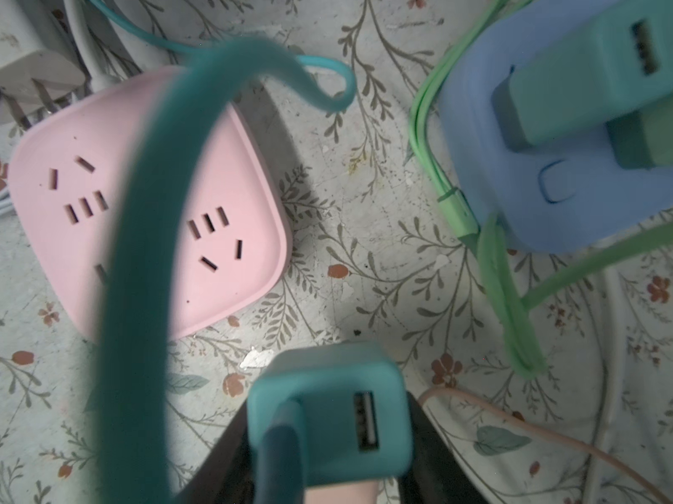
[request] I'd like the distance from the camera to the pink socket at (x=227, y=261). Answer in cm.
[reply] 11.7 centimetres
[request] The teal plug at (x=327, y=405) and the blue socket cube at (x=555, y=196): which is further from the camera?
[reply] the blue socket cube
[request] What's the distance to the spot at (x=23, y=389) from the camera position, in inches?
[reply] 5.8 inches
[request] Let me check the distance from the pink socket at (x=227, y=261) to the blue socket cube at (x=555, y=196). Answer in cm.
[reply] 14.0 centimetres
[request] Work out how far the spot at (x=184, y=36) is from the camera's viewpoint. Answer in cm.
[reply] 13.5 centimetres
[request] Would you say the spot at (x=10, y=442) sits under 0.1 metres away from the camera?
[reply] no
